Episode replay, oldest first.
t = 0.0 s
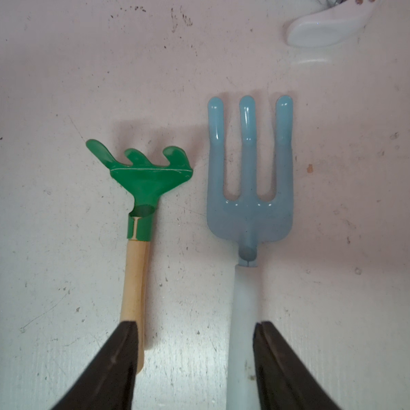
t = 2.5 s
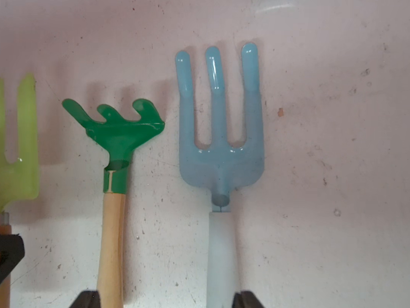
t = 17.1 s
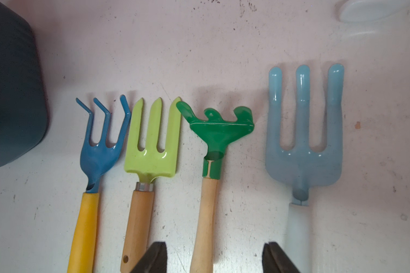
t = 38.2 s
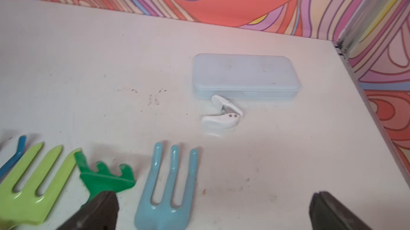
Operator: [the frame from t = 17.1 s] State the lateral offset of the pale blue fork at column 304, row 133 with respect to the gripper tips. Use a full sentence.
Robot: The arm's lateral step to align the jaws with the pale blue fork at column 304, row 133 is 3 in right.
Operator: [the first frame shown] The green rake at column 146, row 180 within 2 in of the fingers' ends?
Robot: no
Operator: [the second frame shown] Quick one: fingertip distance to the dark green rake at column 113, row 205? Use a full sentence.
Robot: From the fingertips, the distance to the dark green rake at column 113, row 205 comes to 5 in.
